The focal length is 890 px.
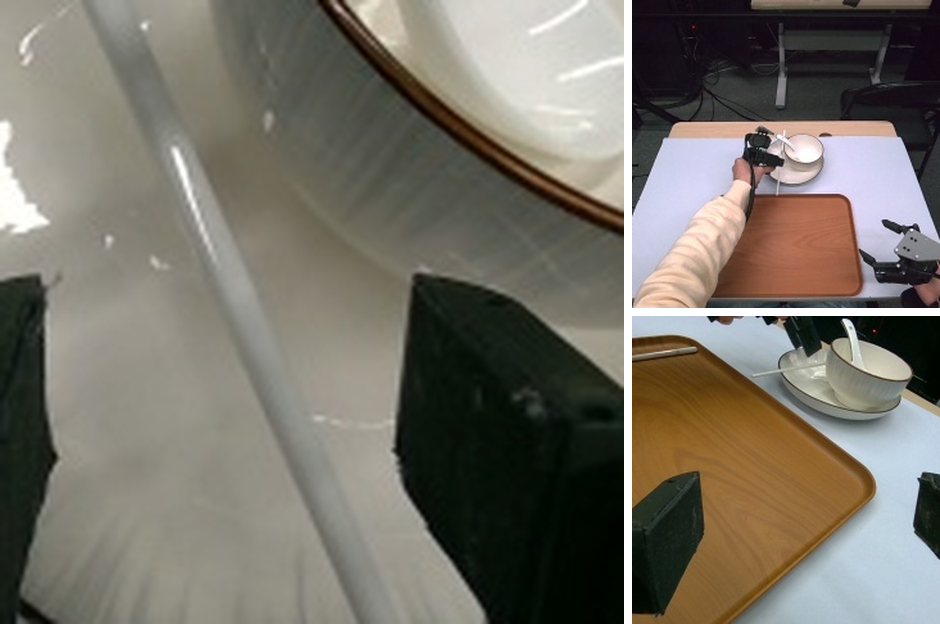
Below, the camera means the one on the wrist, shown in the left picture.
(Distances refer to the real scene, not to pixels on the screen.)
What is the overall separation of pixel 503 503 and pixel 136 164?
0.318 ft

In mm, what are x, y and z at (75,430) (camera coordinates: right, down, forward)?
(-37, 19, 135)

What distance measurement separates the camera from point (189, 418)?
0.472 ft

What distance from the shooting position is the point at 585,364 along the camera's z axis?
88 millimetres

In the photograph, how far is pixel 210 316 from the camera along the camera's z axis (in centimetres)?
15.2

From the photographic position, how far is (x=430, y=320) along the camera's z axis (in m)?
0.099

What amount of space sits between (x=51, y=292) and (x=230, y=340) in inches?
1.24

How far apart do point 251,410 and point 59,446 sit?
0.033 meters

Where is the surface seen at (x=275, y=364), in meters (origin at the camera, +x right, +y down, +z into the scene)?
(-0.007, 0.009, 0.150)

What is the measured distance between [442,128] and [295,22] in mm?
22

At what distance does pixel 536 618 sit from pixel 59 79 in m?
0.121

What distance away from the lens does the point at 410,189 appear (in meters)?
0.109

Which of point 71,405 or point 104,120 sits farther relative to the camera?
point 104,120

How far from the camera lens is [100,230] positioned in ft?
0.492

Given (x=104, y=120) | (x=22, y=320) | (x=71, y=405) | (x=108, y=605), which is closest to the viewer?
(x=22, y=320)

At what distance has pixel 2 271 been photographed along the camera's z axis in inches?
5.52

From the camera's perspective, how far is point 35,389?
0.090 m

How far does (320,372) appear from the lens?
0.512 ft

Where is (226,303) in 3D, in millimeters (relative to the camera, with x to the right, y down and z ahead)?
(-15, -1, 153)

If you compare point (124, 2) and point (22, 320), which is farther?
point (124, 2)

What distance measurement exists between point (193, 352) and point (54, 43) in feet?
0.207

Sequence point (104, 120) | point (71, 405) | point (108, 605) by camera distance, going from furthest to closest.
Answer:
point (104, 120), point (71, 405), point (108, 605)

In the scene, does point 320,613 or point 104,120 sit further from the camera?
point 104,120
